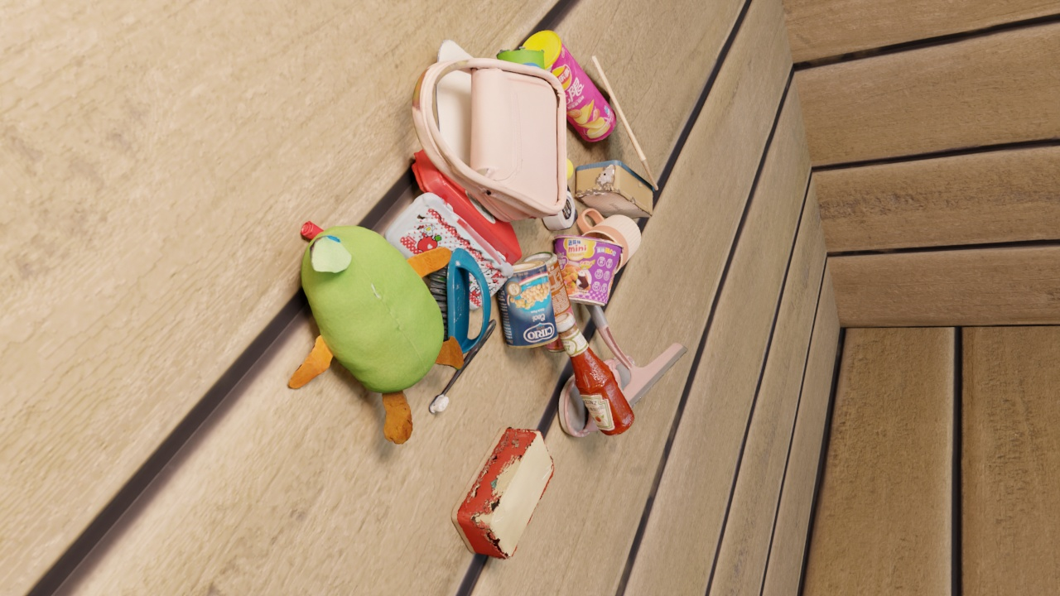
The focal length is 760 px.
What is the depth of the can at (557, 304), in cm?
114.0
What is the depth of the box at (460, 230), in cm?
95.4
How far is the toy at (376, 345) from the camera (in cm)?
79.7
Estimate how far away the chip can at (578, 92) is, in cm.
120.1
